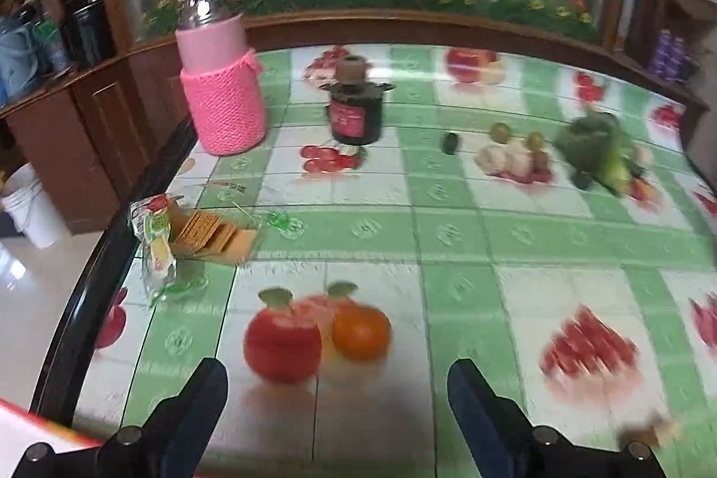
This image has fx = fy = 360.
If the pink-sleeved bottle at <220, 68> were set centered on the round orange at <362, 332>, would some of the round orange at <362, 332> still show around it when seen from above?
No.

If a lidar swept both from the same distance, which of the pink-sleeved bottle at <220, 68> or the round orange at <362, 332> would it hit with fewer beams?
The round orange.

Would moving the gripper rightward in the image take it from the pink-sleeved bottle at <220, 68> toward the round orange at <362, 332>?
Yes.

With y measured upward from the image's bottom edge, is the y of the pink-sleeved bottle at <220, 68> greater than the y of the round orange at <362, 332>?
Yes.

If the photo were rotated 90 degrees clockwise, which would be further left: the round orange at <362, 332> or the pink-sleeved bottle at <220, 68>?
The round orange.

Which way does the round orange at <362, 332> slide in the picture if it's pulled away from the pink-sleeved bottle at <220, 68>, right or left?
Right.

